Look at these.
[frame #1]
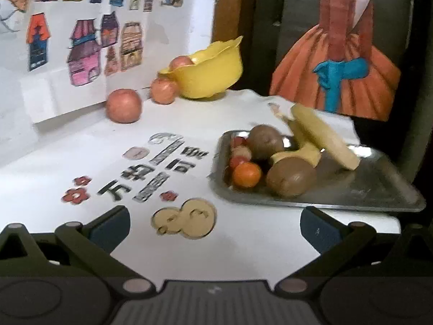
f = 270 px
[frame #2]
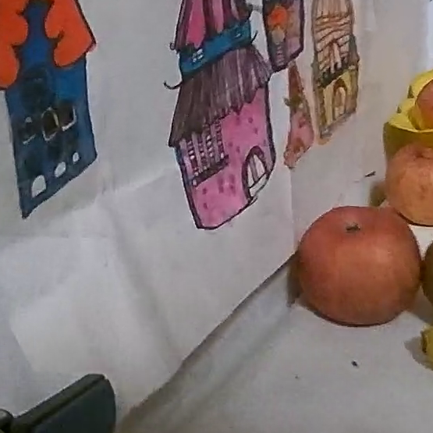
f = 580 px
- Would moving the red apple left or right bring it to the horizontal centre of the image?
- left
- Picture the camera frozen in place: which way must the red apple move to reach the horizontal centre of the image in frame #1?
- right
